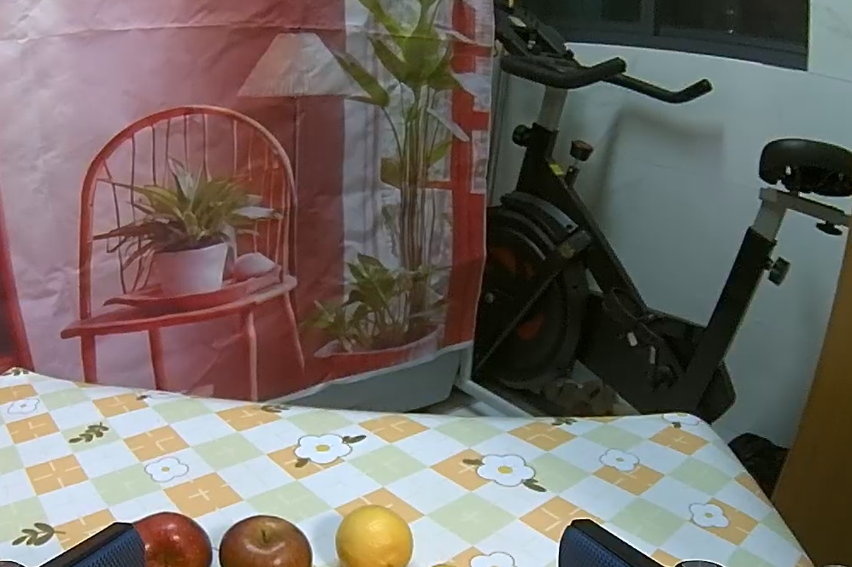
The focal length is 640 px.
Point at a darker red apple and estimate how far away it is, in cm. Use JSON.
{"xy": [266, 557], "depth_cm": 42.3}
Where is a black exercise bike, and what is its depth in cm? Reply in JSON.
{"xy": [620, 292], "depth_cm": 124.7}
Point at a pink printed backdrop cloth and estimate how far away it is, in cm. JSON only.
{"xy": [176, 78], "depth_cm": 94.8}
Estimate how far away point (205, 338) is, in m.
1.170
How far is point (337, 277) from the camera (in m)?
1.298
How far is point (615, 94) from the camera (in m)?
1.445
